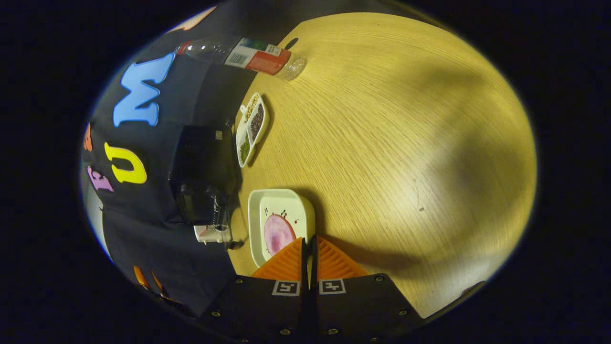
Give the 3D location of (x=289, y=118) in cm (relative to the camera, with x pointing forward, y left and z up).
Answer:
(20.4, 2.5, 9.3)

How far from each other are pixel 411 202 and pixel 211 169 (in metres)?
0.389

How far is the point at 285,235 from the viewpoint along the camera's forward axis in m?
0.179

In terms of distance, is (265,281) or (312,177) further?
(312,177)

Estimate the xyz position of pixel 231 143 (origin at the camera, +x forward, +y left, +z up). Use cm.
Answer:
(45.1, 24.8, 12.0)

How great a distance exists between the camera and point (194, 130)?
0.359 meters

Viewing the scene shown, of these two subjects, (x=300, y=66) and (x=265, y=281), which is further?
(x=300, y=66)

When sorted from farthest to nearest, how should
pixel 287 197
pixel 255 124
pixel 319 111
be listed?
pixel 255 124, pixel 287 197, pixel 319 111

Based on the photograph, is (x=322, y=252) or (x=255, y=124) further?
(x=255, y=124)

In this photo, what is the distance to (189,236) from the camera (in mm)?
730

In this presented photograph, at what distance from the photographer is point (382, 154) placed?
105mm

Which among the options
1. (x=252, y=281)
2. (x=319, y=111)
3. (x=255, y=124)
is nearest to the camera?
(x=252, y=281)

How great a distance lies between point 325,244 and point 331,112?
145mm

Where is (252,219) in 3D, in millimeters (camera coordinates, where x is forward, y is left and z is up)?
(241, 93, -86)

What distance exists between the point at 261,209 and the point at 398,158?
0.218m

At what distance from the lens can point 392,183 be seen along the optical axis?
98mm

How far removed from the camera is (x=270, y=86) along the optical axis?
27.0 centimetres

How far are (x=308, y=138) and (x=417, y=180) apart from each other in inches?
4.97

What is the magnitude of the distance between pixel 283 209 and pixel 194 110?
0.536 meters

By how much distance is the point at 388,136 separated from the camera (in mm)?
101

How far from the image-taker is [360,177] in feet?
0.393

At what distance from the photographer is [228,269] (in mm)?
1010

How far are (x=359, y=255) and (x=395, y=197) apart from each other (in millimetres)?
68
